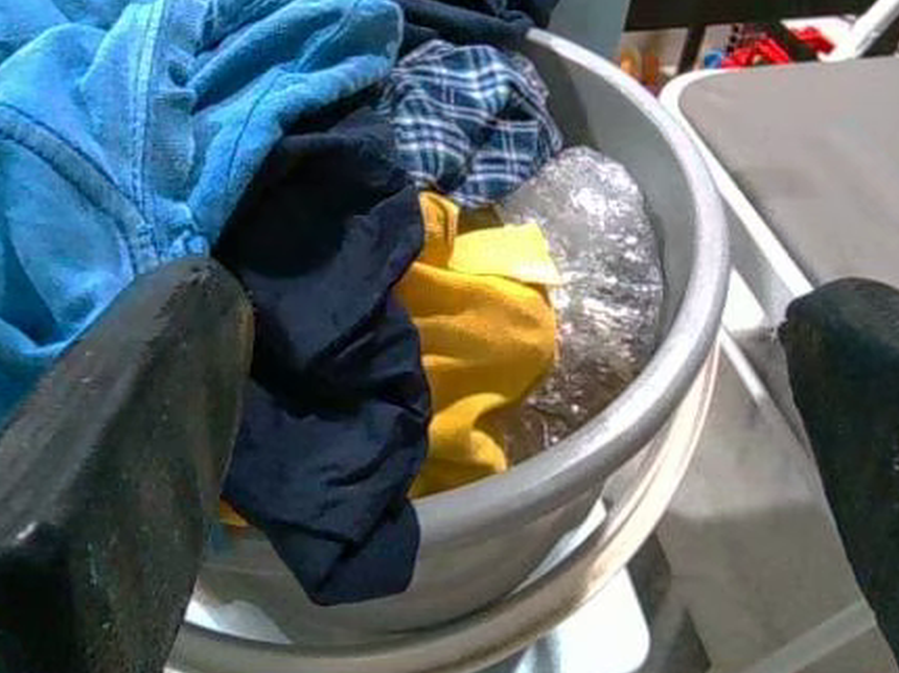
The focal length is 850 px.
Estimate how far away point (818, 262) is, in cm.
60.3
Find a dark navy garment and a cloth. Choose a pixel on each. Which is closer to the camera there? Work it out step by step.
Dark navy garment: at (320, 239), depth ~ 25.2 cm
Cloth: at (475, 124), depth ~ 34.4 cm
Depths: 25.2 < 34.4
Closer: dark navy garment
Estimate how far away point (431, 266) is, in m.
0.284
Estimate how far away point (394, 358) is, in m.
0.250
